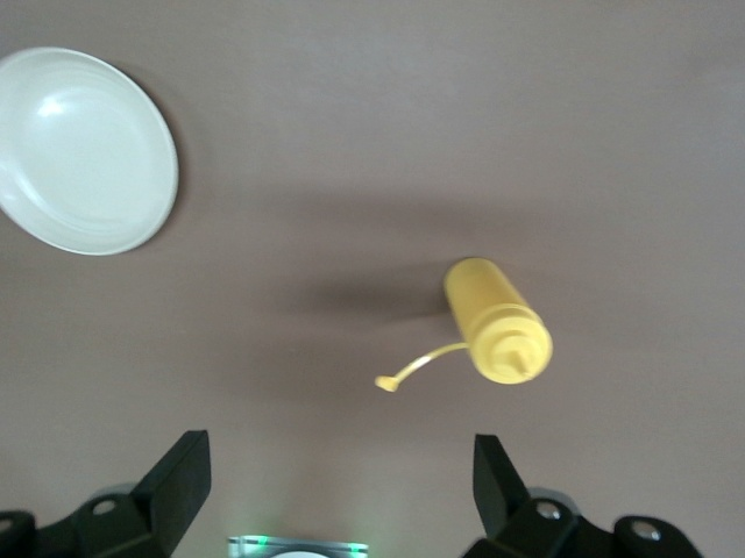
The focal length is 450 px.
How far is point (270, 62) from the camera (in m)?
0.44
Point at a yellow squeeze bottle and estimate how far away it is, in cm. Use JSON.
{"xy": [505, 336], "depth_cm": 35.0}
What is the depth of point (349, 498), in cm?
61.6
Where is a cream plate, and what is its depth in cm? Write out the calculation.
Position in the image: (89, 165)
Opposite edges: (89, 56), (89, 254)
Apparent span = 254 - 56 = 198 px
Real span ≈ 19.7 cm
Depth = focal length * real span / apparent span = 450 * 19.7 / 198 = 44.8 cm
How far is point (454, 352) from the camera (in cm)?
54.1
